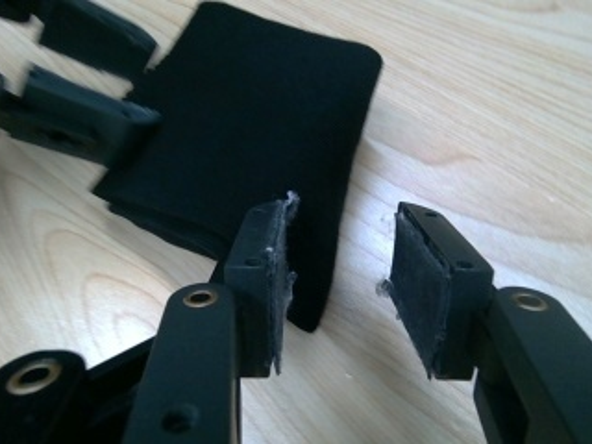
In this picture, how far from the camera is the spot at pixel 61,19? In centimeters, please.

about 15.4 centimetres

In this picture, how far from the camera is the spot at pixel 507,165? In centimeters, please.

about 14.5 centimetres

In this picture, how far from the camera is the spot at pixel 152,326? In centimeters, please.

about 13.7 centimetres

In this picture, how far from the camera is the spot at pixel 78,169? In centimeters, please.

about 17.6 centimetres

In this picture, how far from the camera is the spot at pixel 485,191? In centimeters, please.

about 14.2 centimetres

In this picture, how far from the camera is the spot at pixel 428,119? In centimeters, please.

about 16.1 centimetres

